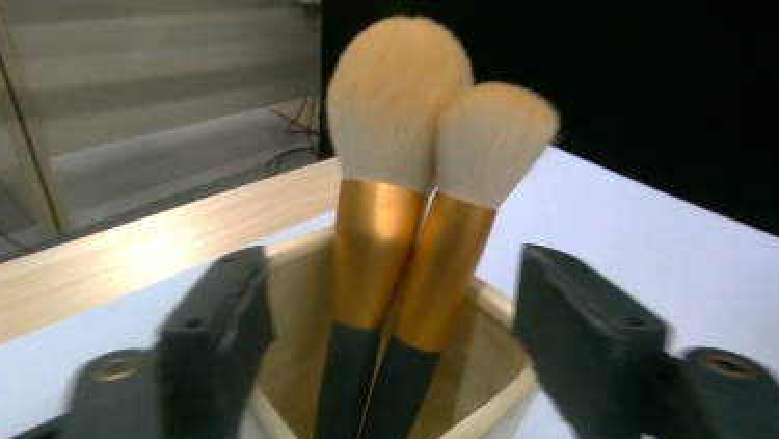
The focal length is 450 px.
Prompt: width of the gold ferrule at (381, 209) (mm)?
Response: about 23 mm

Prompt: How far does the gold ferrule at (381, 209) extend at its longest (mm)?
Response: about 45 mm

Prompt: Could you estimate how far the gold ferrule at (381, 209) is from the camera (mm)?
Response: about 138 mm

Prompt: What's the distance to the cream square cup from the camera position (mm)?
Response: about 145 mm

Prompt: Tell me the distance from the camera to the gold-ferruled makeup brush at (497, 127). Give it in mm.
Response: about 116 mm

